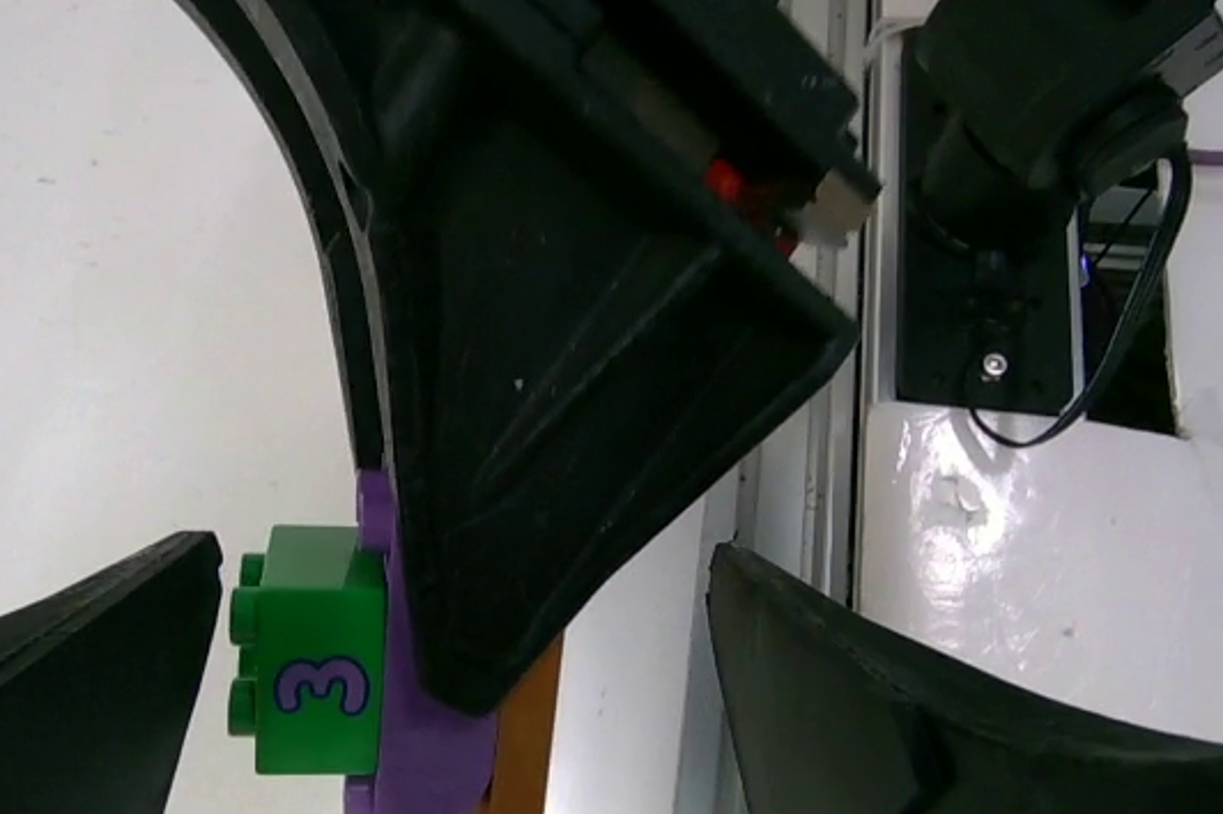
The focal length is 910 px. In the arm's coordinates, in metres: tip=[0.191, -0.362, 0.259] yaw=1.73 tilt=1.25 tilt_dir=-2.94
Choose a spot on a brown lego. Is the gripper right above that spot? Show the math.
Brown lego: pixel (511, 810)
Going straight down, the gripper lands at: (457, 562)
Offset right in the picture ≈ 0.007 m
Offset up in the picture ≈ -0.039 m
Picture right, in the arm's axes = (cos(yaw), sin(yaw)) = (cos(1.73), sin(1.73)) = (-0.159, 0.987)
Picture up, in the arm's axes = (-sin(yaw), cos(yaw)) = (-0.987, -0.159)
Move = offset right * picture right + offset up * picture up = 0.007 * (-0.159, 0.987) + (-0.039) * (-0.987, -0.159) = (0.037, 0.013) m
Goal = tip + move = (0.191, -0.362) + (0.037, 0.013) = (0.228, -0.349) m
Length of the move = sqrt(0.037^2 + 0.013^2) = 0.039 m
Lined up (within 0.02 m)? 0.039 >= 0.02, so no
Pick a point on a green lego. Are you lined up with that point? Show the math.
Green lego: pixel (306, 608)
Going straight down, the gripper lands at: (457, 562)
Offset right in the picture ≈ -0.020 m
Offset up in the picture ≈ -0.011 m
Picture right, in the arm's axes = (cos(yaw), sin(yaw)) = (cos(1.73), sin(1.73)) = (-0.159, 0.987)
Picture up, in the arm's axes = (-sin(yaw), cos(yaw)) = (-0.987, -0.159)
Move = offset right * picture right + offset up * picture up = -0.020 * (-0.159, 0.987) + (-0.011) * (-0.987, -0.159) = (0.014, -0.018) m
Goal = tip + move = (0.191, -0.362) + (0.014, -0.018) = (0.205, -0.380) m
Length of the move = sqrt(0.014^2 + (-0.018)^2) = 0.023 m
Lined up (within 0.02 m)? 0.023 >= 0.02, so no
